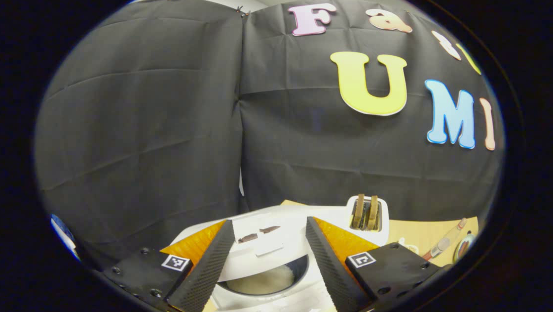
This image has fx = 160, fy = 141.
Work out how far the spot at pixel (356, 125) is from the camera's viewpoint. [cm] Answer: Looks like 57.2 cm.
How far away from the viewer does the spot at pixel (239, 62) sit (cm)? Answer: Looks like 77.2 cm.
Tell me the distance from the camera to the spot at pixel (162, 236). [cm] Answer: Maybe 56.9 cm.
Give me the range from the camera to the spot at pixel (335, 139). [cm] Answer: Roughly 63.3 cm.
